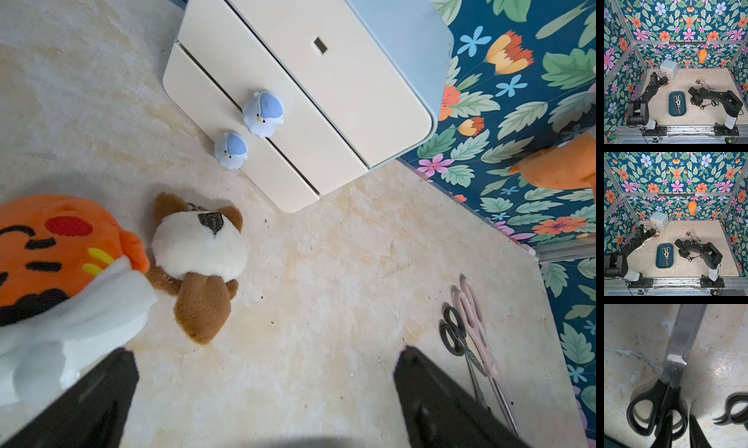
How should I move — left/right, up/down — so the gripper aims at the tiger plush located at column 26, row 263? Use a full sentence. The gripper is lined up with the tiger plush located at column 26, row 263 once it moves 11.6 cm to the left and 0.6 cm up.
so is the dog plush located at column 201, row 251 left of the tool tip or what
Write 1 for yes and 0 for no. 1
How far back from the lens is the dog plush located at column 201, row 251? Use a full sentence. The distance between the lens and the dog plush located at column 201, row 251 is 19.8 cm.
